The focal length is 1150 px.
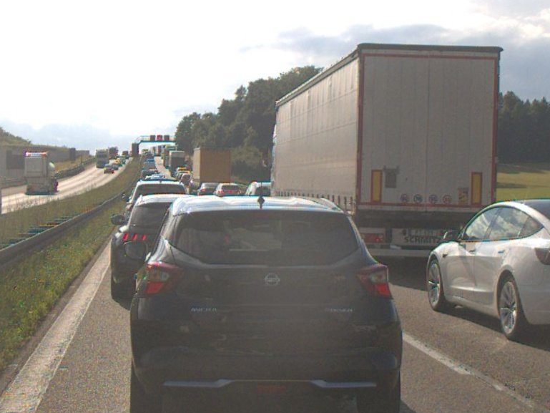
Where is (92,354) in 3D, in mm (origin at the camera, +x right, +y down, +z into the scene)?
(-1702, 1318, 10705)

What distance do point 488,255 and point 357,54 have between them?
339 inches

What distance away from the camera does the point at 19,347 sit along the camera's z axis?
11.0 metres

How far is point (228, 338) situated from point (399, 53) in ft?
48.2

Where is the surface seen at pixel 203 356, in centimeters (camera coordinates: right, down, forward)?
(-44, 87, 702)

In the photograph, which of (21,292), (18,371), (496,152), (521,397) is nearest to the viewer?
(521,397)

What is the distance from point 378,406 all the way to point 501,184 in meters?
14.6

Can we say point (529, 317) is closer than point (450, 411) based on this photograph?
No

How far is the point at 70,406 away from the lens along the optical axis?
26.4ft

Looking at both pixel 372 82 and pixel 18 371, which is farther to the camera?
pixel 372 82

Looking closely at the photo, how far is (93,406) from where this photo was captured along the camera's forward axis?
8.15 metres

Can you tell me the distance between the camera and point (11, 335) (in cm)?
1130

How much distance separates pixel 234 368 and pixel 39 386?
2.42m

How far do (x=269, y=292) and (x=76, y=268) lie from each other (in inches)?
518

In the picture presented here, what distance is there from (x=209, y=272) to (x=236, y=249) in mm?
214

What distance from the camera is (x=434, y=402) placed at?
8.63 meters

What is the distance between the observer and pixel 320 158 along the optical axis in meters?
25.9

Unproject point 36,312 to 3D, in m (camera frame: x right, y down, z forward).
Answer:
(-2.71, 1.15, 13.03)

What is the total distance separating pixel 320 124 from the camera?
2592 cm

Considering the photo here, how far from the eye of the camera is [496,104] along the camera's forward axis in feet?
69.9

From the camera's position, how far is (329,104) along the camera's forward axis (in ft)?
81.4

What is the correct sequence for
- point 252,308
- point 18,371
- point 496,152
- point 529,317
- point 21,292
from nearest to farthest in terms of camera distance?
1. point 252,308
2. point 18,371
3. point 529,317
4. point 21,292
5. point 496,152
